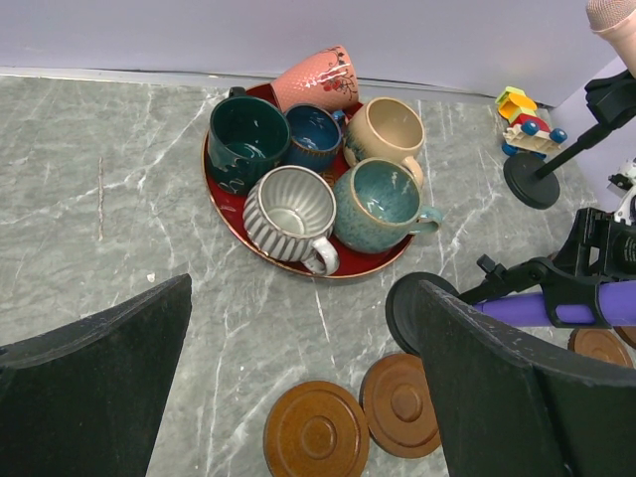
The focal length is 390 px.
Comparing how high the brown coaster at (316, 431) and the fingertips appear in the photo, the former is lower.
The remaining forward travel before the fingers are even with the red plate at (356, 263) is 205 millimeters.
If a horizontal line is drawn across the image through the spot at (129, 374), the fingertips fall above it.
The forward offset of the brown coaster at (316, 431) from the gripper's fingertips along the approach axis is 19 millimeters.
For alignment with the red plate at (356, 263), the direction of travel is right.
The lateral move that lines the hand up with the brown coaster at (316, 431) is 5 millimeters to the right.
